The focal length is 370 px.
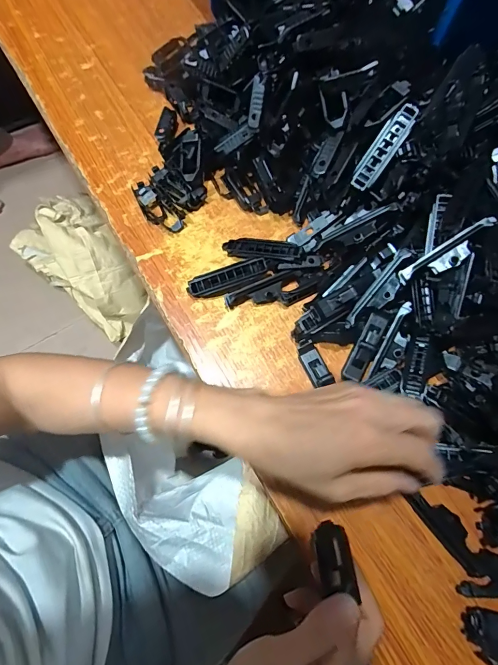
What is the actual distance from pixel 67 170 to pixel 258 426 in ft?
3.674

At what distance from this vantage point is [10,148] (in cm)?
100.2

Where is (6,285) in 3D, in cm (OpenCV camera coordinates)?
(-63.1, -12.2, 95.9)

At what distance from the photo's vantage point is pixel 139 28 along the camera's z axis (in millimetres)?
439

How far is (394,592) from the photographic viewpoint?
11.31 inches

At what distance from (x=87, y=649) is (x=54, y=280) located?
811 mm

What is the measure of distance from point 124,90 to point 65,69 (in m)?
0.072

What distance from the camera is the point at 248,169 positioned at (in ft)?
1.272

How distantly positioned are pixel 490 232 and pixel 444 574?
278 mm

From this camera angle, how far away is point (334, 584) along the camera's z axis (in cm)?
23.6

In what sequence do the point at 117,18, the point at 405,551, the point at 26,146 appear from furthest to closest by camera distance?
the point at 26,146 → the point at 117,18 → the point at 405,551

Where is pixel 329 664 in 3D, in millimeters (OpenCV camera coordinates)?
(46, 188, 210)

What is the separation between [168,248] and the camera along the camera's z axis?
370mm

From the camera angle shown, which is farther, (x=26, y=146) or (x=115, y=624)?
(x=26, y=146)

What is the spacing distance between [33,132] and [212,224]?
3.190 ft

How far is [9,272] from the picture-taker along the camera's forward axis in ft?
3.130

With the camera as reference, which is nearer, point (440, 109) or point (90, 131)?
point (440, 109)

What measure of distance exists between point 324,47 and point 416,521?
1.304ft

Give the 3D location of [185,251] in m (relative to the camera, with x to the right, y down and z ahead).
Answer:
(-0.063, -0.080, 0.370)

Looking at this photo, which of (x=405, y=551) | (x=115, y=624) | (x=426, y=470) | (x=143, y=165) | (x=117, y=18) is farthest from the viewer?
(x=117, y=18)

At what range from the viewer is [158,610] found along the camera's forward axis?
1.168 feet

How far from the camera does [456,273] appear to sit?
30.1cm
